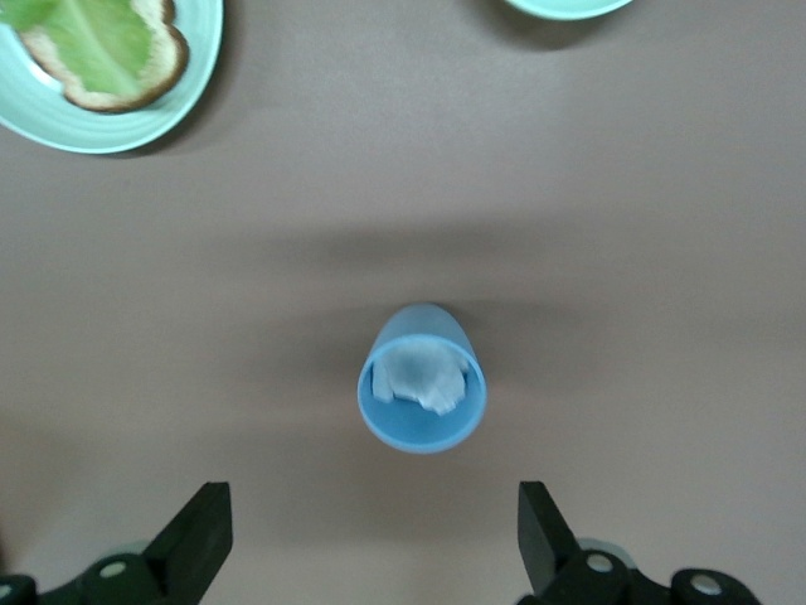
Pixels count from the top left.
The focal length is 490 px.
how far ahead of the gripper tips is the blue cup located at <407, 427> along its axis
(a) 33 cm
(b) 16 cm
(c) 66 cm
=> b
How much left-right adjustment before the fingers are lined up with the blue cup located at <407, 427>? Round it.
=> 1 cm right
